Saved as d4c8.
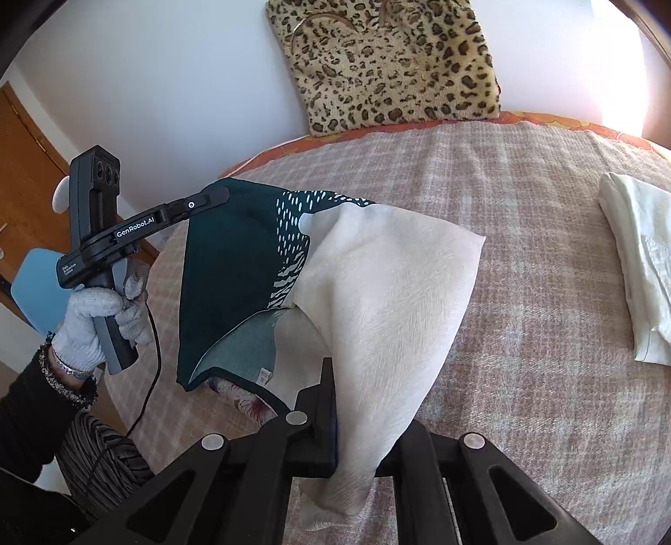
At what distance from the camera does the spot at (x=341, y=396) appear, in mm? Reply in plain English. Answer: The spot at (x=341, y=396) lies at roughly 84 millimeters from the camera.
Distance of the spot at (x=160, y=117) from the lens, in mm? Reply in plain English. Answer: Looking through the camera, the spot at (x=160, y=117) is about 680 millimeters away.
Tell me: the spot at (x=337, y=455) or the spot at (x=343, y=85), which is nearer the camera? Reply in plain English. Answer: Between the spot at (x=337, y=455) and the spot at (x=343, y=85), the one that comes first in depth is the spot at (x=337, y=455).
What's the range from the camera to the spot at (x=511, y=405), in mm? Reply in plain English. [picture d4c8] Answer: The spot at (x=511, y=405) has a depth from the camera of 129 millimeters.
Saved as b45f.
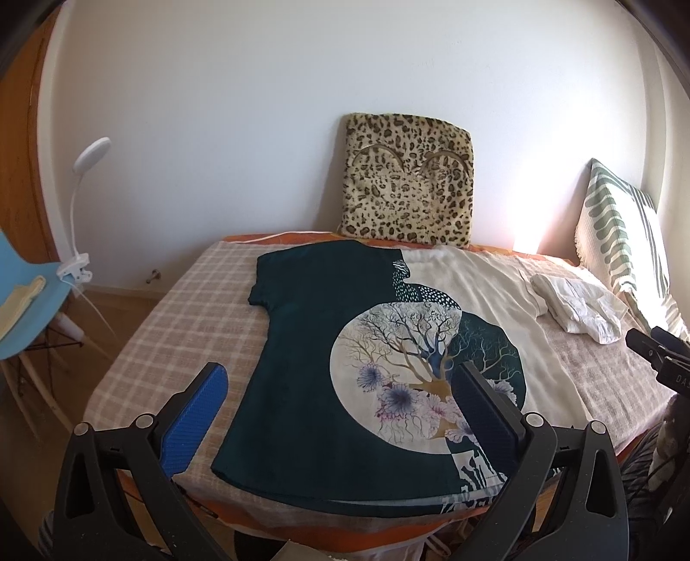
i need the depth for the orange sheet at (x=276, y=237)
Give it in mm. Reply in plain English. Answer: Relative to the camera, the orange sheet at (x=276, y=237) sits at a depth of 706 millimeters.
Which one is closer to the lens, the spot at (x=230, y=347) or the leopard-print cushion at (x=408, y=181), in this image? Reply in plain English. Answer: Of the spot at (x=230, y=347) and the leopard-print cushion at (x=408, y=181), the lower depth value goes to the spot at (x=230, y=347).
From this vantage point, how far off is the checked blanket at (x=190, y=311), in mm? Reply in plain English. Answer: The checked blanket at (x=190, y=311) appears at a camera distance of 428 millimeters.
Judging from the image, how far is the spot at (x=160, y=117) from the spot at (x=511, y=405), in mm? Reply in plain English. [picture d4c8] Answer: A straight line from the spot at (x=160, y=117) to the spot at (x=511, y=405) would be 1107 millimeters long.
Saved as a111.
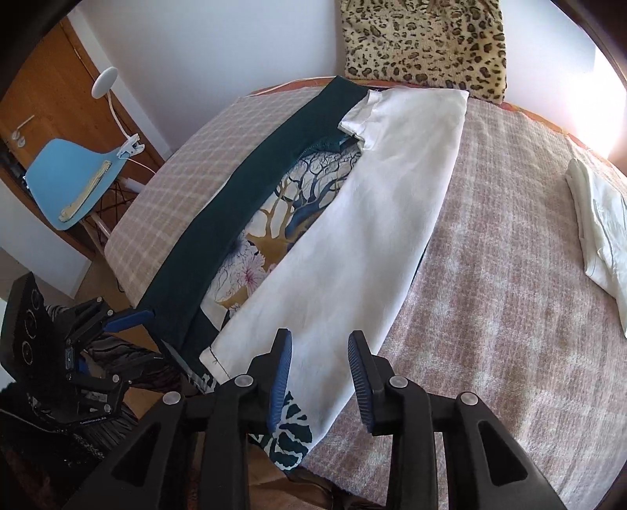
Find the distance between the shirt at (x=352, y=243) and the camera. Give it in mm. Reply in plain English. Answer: From the viewpoint of this photo, the shirt at (x=352, y=243) is 195 millimeters away.
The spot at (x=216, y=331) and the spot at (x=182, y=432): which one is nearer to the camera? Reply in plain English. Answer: In the comparison between the spot at (x=216, y=331) and the spot at (x=182, y=432), the closer to the camera is the spot at (x=182, y=432).
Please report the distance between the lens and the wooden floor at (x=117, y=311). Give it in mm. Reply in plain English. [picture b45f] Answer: The wooden floor at (x=117, y=311) sits 943 millimeters from the camera.
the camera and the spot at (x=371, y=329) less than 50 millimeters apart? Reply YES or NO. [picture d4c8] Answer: NO
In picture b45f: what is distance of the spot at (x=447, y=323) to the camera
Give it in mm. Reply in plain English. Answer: Looking through the camera, the spot at (x=447, y=323) is about 405 millimeters away.
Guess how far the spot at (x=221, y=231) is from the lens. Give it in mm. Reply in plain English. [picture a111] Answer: The depth of the spot at (x=221, y=231) is 248 millimeters.
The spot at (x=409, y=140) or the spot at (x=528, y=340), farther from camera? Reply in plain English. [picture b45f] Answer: For the spot at (x=409, y=140) versus the spot at (x=528, y=340), the deeper object is the spot at (x=409, y=140).
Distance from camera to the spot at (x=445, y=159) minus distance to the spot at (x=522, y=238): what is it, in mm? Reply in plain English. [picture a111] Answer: Along the optical axis, the spot at (x=445, y=159) is offset behind the spot at (x=522, y=238) by 61 millimeters.
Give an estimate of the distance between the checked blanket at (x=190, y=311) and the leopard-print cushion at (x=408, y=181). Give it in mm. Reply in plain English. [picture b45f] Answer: The straight-line distance between the checked blanket at (x=190, y=311) and the leopard-print cushion at (x=408, y=181) is 608 millimeters.
